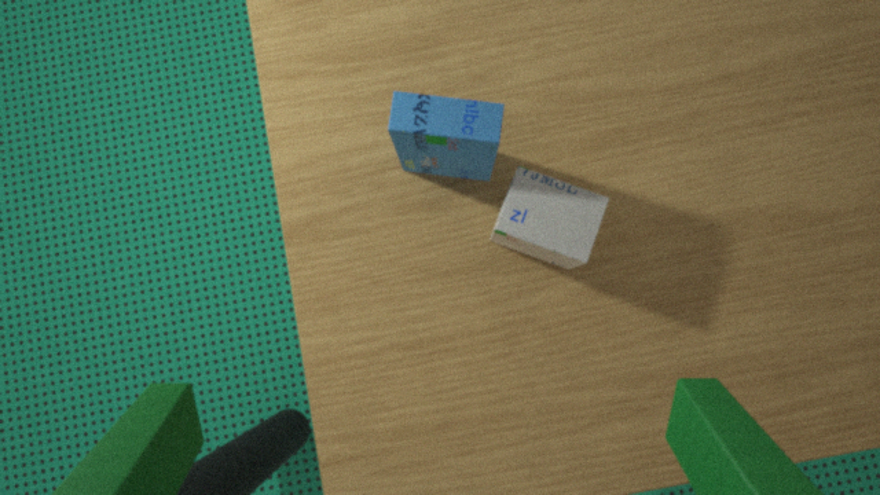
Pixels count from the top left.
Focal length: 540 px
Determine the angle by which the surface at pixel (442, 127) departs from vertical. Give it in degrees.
90

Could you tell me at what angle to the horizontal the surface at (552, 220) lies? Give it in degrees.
0

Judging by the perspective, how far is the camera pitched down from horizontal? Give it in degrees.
83

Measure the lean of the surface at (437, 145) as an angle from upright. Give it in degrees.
0

